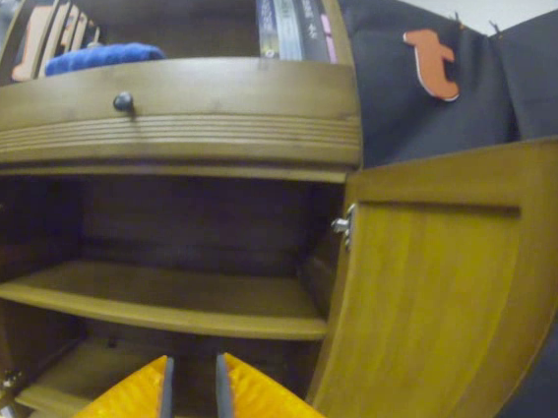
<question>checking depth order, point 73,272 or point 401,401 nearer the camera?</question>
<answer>I'd say point 401,401.</answer>
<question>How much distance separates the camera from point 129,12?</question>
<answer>Roughly 62.7 centimeters from the viewpoint.</answer>
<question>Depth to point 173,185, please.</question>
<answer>57.2 centimeters from the camera.</answer>
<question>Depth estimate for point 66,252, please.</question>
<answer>I'd say 50.7 centimeters.</answer>
